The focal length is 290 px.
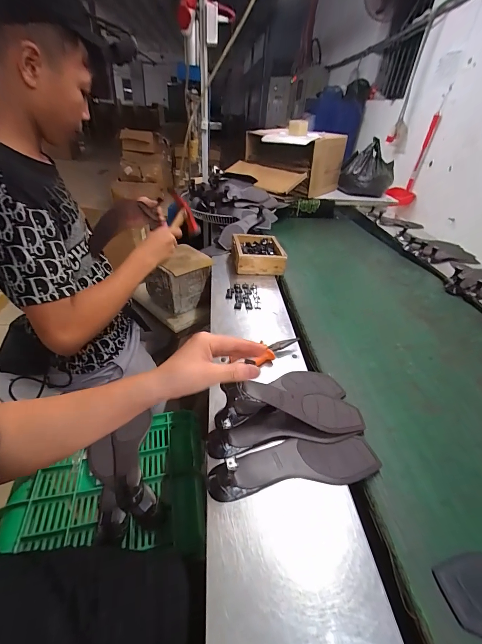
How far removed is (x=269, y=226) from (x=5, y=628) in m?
1.153

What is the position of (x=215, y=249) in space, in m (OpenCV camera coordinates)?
(-0.090, -0.253, 1.022)

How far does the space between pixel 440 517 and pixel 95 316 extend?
0.634 m

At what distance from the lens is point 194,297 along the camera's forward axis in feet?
3.015

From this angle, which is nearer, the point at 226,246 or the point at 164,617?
the point at 164,617

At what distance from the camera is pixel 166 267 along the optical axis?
83.1 cm

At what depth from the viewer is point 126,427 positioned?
674 mm

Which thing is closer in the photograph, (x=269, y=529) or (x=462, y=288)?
(x=269, y=529)

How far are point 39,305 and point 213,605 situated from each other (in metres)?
0.501

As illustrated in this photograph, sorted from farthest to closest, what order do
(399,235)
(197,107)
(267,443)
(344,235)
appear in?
(197,107) → (344,235) → (399,235) → (267,443)

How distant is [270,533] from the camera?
363 mm

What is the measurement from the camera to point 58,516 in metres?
0.554

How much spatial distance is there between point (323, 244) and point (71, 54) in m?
0.989

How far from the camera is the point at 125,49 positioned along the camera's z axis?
596 millimetres

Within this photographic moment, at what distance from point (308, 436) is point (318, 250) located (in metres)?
0.886

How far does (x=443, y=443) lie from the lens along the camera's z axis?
1.649ft

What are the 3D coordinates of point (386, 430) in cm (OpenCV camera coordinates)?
(25.5, 18.9, 51.2)

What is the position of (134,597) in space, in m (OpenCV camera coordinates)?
(-0.124, 0.320, 0.340)

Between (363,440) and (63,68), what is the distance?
87.8 cm

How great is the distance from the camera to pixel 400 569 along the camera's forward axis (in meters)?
0.355

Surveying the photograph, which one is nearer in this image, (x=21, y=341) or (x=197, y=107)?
(x=21, y=341)

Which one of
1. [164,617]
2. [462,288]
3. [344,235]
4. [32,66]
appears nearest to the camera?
[164,617]

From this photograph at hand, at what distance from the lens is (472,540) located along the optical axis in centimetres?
38.7
